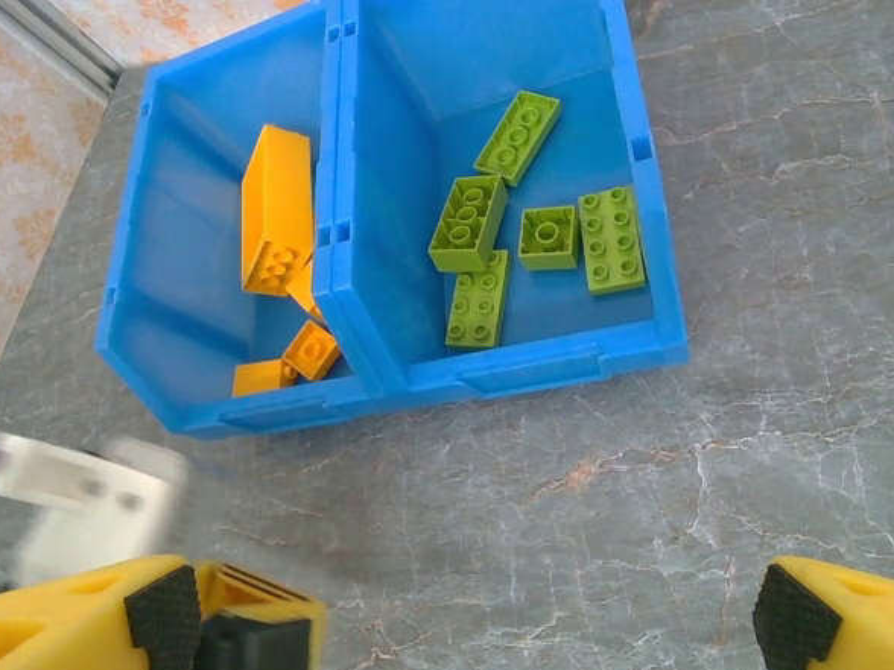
Q: Exercise: find the lateral displacement from the fingertips to the blue bin seen at [432, 72]. [cm] Round it. Digits only. Use signs: + is right.
A: -3
Q: Give the horizontal offset in the image from the fingertips to the green lego seen at [510, 151]. [cm] Round it. Digits only. Positive means right.
A: 2
Q: To line the tool tip up with the blue bin seen at [432, 72], do you move up or down in the image?
A: up
Q: Does the end effector need a leftward or rightward shift to align with the square green brick seen at [548, 236]?
A: right
Q: how far forward must the claw go to be level with the blue bin seen at [432, 72]
[cm] Round it. Digits only.
A: 37
Q: How far forward must the end effector still travel before its fingertips come level with the green lego seen at [510, 151] in cm? Round it. Digits only.
A: 34
